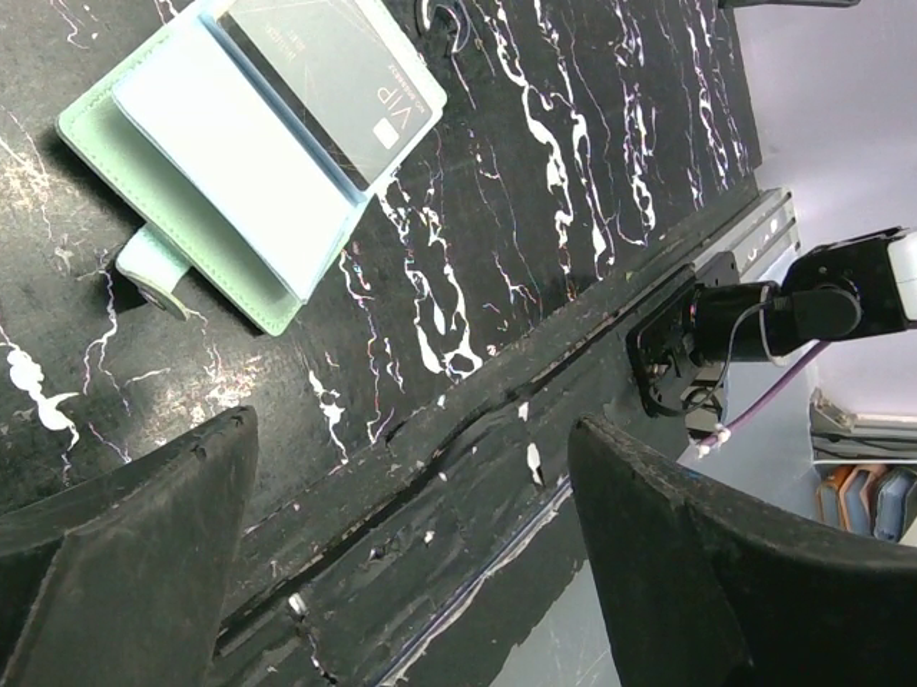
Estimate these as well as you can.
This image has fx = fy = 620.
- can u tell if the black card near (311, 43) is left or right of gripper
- Hmm, left.
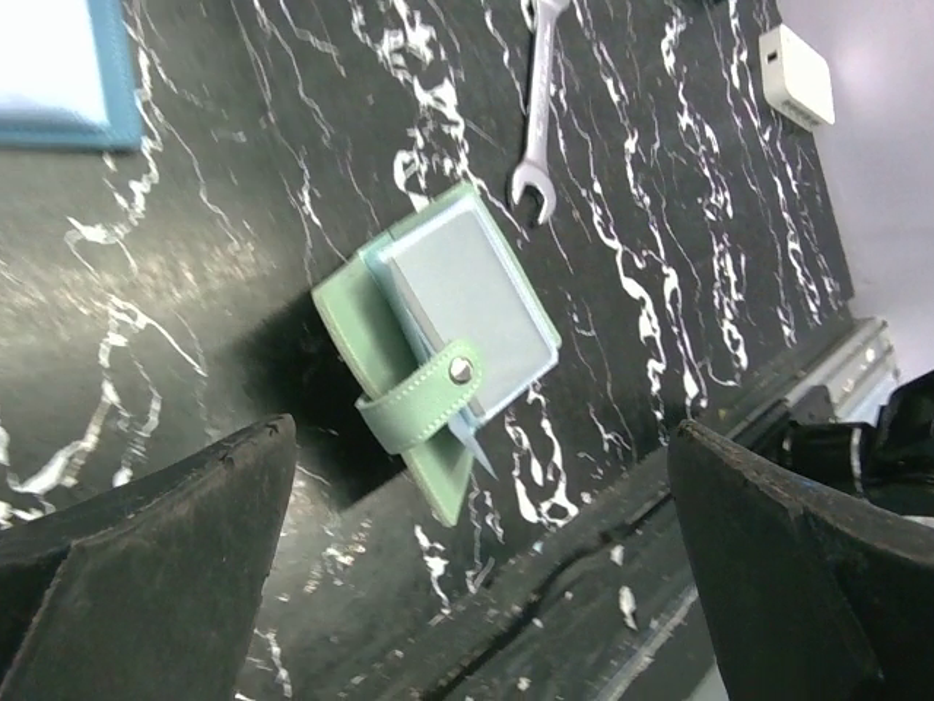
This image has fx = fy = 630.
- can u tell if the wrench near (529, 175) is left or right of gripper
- Hmm, right.
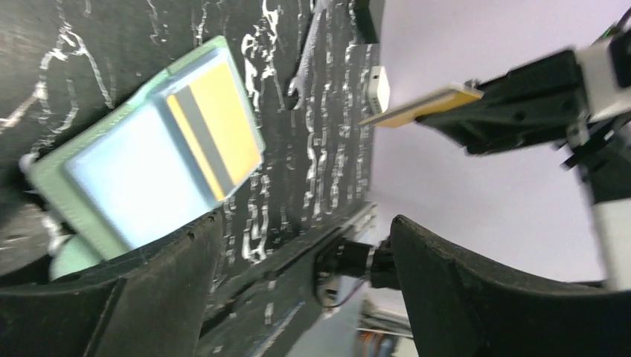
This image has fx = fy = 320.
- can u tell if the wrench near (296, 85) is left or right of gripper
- Hmm, left.
